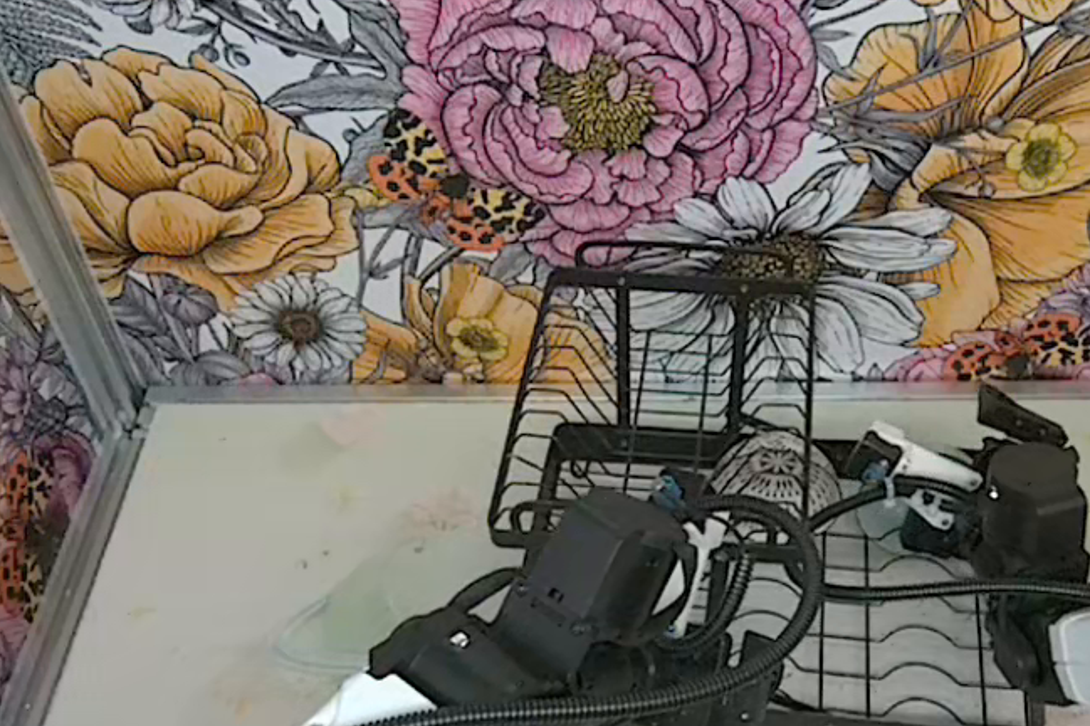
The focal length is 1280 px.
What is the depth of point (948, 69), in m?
1.02
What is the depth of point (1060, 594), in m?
0.85
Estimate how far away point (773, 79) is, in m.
1.03
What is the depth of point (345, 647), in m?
1.06
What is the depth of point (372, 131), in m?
1.06
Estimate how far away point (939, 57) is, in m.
1.01
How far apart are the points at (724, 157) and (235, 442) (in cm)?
53.2
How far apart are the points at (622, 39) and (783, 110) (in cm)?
14.5
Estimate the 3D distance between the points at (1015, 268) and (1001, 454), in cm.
38.5
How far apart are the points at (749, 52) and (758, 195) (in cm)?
13.3
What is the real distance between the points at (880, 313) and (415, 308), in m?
0.44
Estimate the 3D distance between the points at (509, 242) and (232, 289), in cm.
26.8
